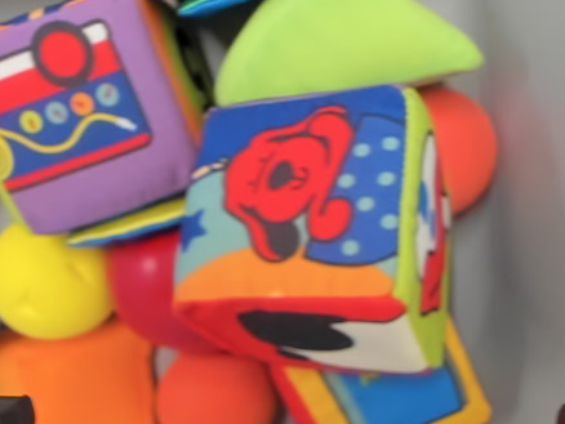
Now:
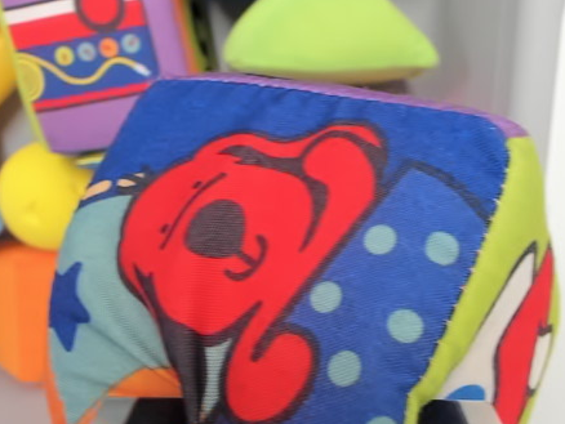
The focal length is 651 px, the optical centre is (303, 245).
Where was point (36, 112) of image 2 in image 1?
[10, 192]
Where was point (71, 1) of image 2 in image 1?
[28, 56]
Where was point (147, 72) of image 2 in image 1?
[133, 126]
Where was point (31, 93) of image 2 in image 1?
[0, 171]
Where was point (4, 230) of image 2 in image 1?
[0, 325]
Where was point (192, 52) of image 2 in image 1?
[184, 91]
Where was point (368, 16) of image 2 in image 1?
[391, 16]
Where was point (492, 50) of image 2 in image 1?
[555, 36]
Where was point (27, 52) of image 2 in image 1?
out of view
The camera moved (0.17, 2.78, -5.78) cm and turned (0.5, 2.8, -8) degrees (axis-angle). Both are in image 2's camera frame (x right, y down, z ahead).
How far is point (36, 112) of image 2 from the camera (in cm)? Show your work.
Match in image 1: (10, 192)
Lens distortion: small
With the camera's turn undone = (10, 192) rotated by (-0.5, -2.8, 8) degrees = (-19, 153)
Disparity in x = -19 - 36 = -55 px
Pixels from centre = -19 - 303 = -322 px
Depth = (focal length * move right - pixels from centre * move ahead) / disparity = (651 * 0.17 - (-322) * (-5.78)) / (-55) = (110.67 - 1861.16) / (-55) = -1750.49 / (-55) = 31.8 cm
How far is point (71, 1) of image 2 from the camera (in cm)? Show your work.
Match in image 1: (28, 56)
Lens distortion: small
With the camera's turn undone = (28, 56) rotated by (-0.5, -2.8, 8) degrees = (20, 19)
Disparity in x = 20 - 71 = -51 px
Pixels from centre = 20 - 303 = -283 px
Depth = (focal length * move right - pixels from centre * move ahead) / disparity = (651 * 0.17 - (-283) * (-5.78)) / (-51) = (110.67 - 1635.74) / (-51) = -1525.07 / (-51) = 29.9 cm
